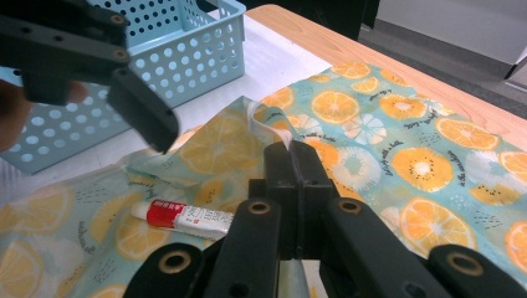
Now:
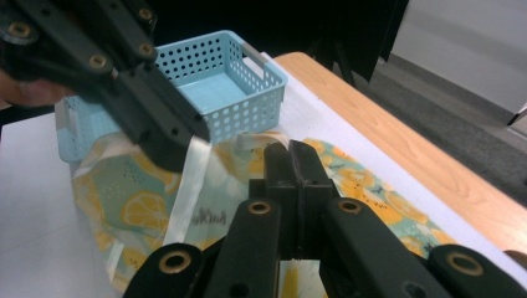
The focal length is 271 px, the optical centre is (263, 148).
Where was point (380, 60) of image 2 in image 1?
[365, 27]
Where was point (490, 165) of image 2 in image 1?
hidden
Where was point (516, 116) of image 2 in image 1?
[513, 67]
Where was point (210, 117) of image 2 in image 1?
[148, 60]
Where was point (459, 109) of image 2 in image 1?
[452, 69]
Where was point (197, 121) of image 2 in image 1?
on the gripper
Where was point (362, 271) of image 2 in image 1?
on the gripper
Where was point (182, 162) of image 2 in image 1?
on the gripper
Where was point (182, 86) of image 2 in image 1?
[131, 48]
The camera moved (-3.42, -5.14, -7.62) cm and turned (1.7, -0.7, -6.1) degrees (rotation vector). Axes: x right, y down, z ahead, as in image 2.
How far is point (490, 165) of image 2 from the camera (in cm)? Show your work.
Match in image 1: hidden, so can't triangulate
Depth ~ 116.9 cm
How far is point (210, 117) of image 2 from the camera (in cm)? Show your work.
Match in image 1: (148, 60)
Lens distortion: small
Without the rotation = (148, 60) rotated by (-1.7, 0.7, 6.1) degrees = (162, 58)
Shift in y = 58 - 117 = -59 px
Pixels from centre = 58 - 148 = -90 px
Depth = (focal length * move down - pixels from centre * move ahead) / shift = (271 * (-5.14) - (-90) * (-7.62)) / (-59) = (-1392.94 - 685.8) / (-59) = -2078.74 / (-59) = 35.2 cm
